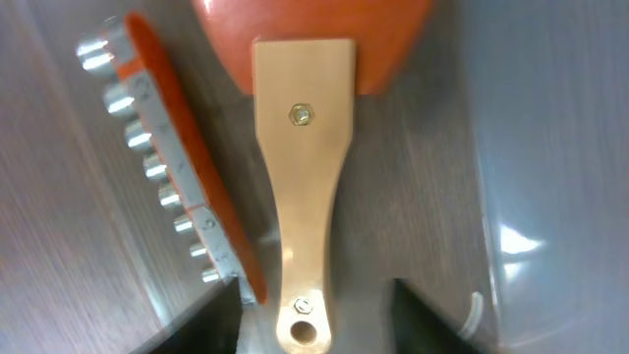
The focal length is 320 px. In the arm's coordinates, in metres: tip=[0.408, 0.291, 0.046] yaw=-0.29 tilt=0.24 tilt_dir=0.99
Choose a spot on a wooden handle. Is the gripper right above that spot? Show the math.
Wooden handle: at (309, 176)
Going straight down, the gripper lands at: (306, 251)
Error right in the image ≈ 0.002 m
Error up in the image ≈ 0.030 m
Image right, in the arm's axes = (cos(yaw), sin(yaw)) = (cos(-0.29), sin(-0.29)) = (0.958, -0.286)
Image up, in the arm's axes = (-sin(yaw), cos(yaw)) = (0.286, 0.958)
Move = error right × image right + error up × image up = 0.002 × (0.958, -0.286) + 0.030 × (0.286, 0.958) = (0.010, 0.028) m
Target = tip + move = (0.408, 0.291) + (0.010, 0.028) = (0.418, 0.319) m
Distance to move = √(0.010² + 0.028²) = 0.030 m
Lined up (within 0.02 m)? 0.030 ≥ 0.02, so no
